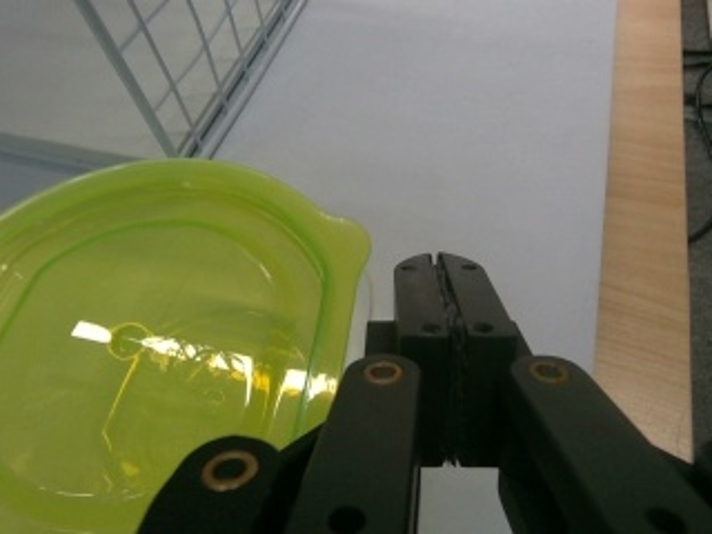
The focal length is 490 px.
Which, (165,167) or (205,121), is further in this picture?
(205,121)

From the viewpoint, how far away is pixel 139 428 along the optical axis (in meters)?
0.148

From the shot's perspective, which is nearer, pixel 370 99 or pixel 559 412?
pixel 559 412

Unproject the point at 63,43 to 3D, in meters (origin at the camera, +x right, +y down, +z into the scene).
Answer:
(-0.148, -0.114, 0.256)

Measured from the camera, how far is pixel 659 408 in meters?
0.160

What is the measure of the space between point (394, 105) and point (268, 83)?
0.065m

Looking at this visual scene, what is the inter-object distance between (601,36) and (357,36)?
130 mm

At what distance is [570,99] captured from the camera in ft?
0.735

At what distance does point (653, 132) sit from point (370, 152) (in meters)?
0.137

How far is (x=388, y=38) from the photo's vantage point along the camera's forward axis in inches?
10.02

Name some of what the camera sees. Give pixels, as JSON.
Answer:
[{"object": "round see-through green plastic lid", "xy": [132, 359]}]

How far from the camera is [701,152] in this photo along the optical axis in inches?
37.33

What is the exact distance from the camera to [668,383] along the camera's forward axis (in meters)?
0.164

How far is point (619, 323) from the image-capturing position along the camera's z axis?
17.6cm

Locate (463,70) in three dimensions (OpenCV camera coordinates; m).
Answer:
(0.055, -0.099, 0.239)

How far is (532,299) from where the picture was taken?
0.174 m

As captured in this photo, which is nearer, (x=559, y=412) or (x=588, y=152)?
(x=559, y=412)

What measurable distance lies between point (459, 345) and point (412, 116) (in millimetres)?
171
